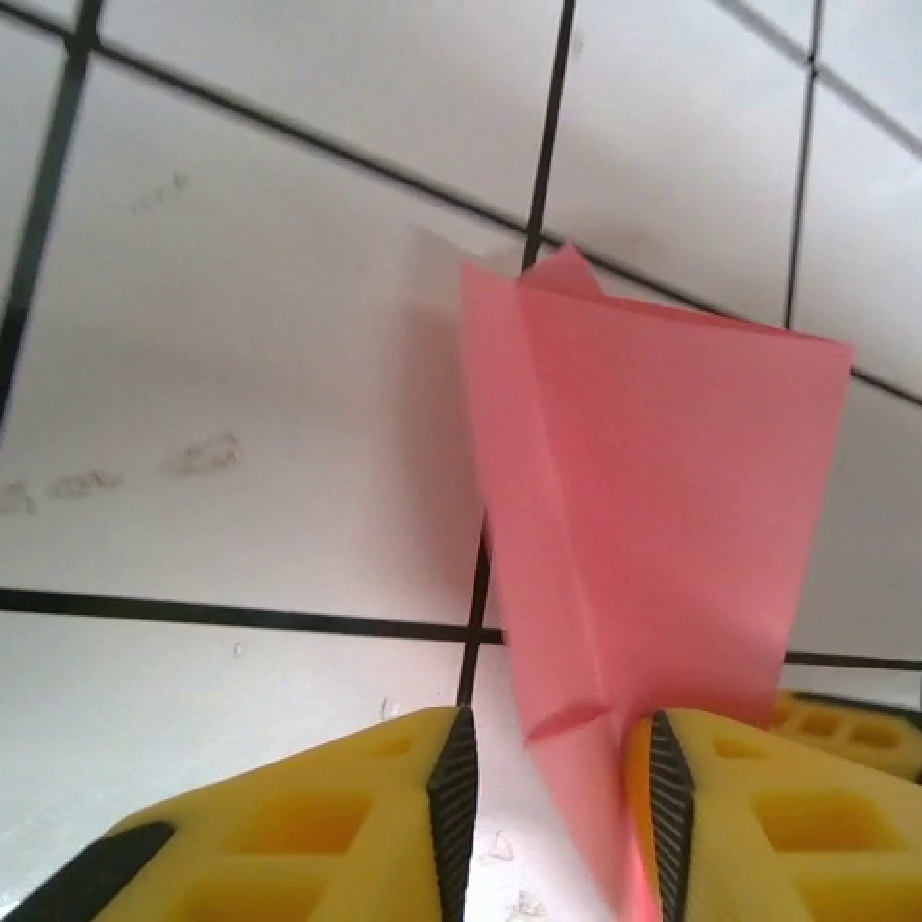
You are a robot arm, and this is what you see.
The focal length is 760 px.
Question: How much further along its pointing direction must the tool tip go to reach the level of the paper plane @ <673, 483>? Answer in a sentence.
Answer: Only counting the approach direction, the paper plane @ <673, 483> is forward of the fingertip plane by 6.8 cm.

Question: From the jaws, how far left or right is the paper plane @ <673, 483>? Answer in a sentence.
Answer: To be in line with the paper plane @ <673, 483>, the fingertips should slide 2.2 cm right.

